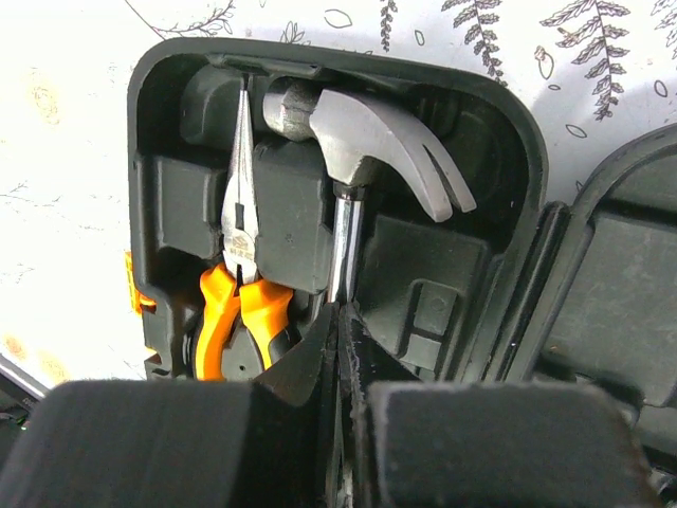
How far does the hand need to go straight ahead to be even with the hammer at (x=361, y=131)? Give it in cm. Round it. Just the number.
2

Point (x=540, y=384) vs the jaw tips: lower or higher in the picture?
Lower

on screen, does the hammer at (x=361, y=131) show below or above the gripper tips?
Above

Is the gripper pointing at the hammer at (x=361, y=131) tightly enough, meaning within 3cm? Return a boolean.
False

